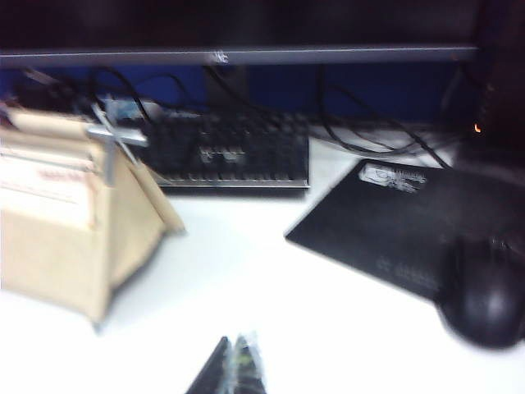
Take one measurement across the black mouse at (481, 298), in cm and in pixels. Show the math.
Real size ≈ 8.9 cm
Endpoints: (481, 240), (481, 345)
Apparent size = 345 − 240 = 105 px
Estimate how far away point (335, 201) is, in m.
0.428
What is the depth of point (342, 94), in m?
0.564
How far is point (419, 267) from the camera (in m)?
0.341
